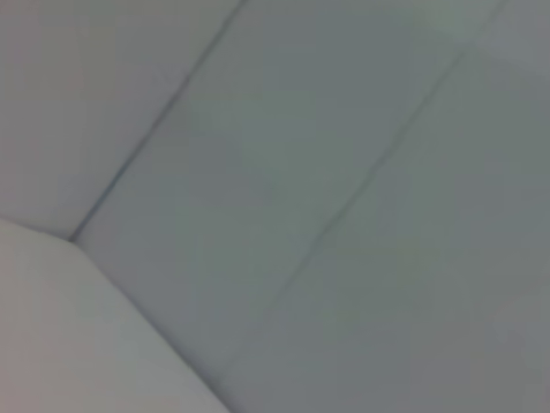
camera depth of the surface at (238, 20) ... 1224 millimetres
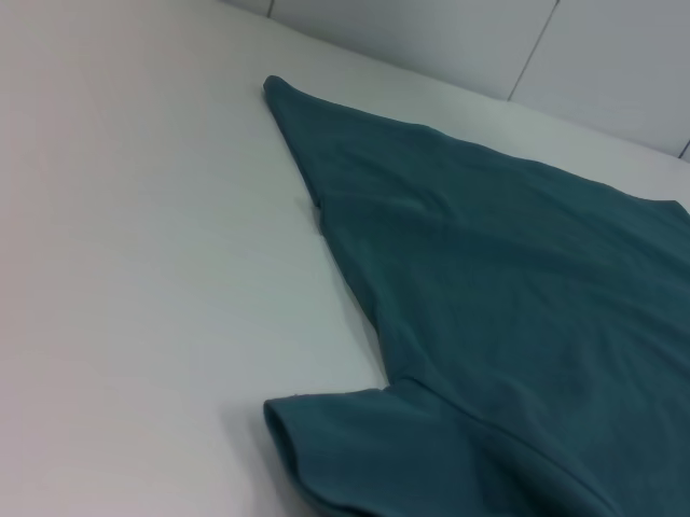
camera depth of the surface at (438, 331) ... 357 millimetres
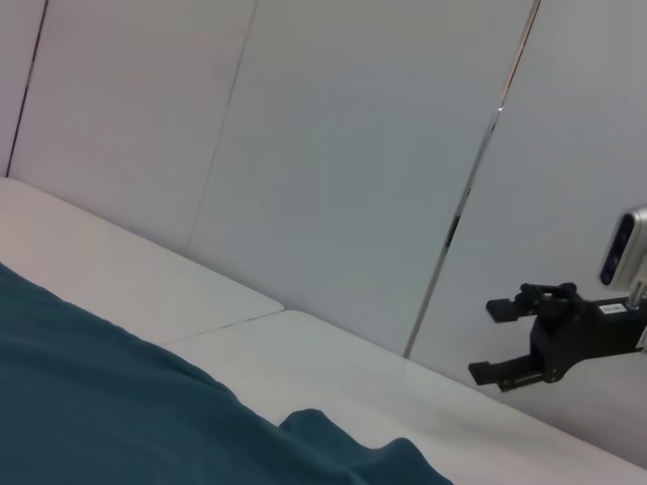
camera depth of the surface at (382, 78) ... 841 millimetres
